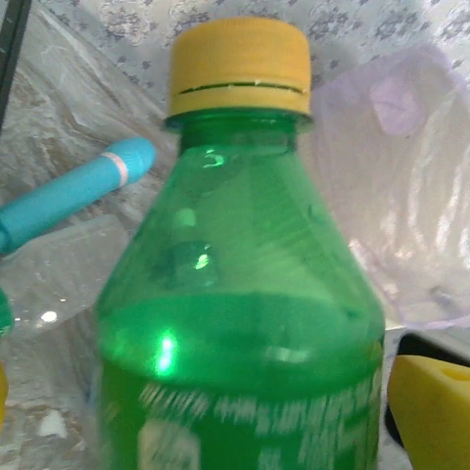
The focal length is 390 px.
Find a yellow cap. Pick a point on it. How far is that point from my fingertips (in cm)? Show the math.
Where the fingertips would meet: at (195, 380), depth ~ 9.3 cm
Yellow cap: at (231, 63), depth ~ 7.5 cm
Ahead = object depth - fingertip depth = 7.5 - 9.3 = -1.8 cm
Right of the fingertips ~ 0.7 cm
Down from the fingertips ~ -6.9 cm
Distance = sqrt(ahead**2 + right**2 + down**2) = sqrt((-1.8)**2 + 0.7**2 + (-6.9)**2) = 7.2 cm
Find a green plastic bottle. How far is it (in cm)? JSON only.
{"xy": [242, 328], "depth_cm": 6.5}
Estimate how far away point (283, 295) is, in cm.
6.8
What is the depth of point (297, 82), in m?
0.078
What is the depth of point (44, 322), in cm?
24.4
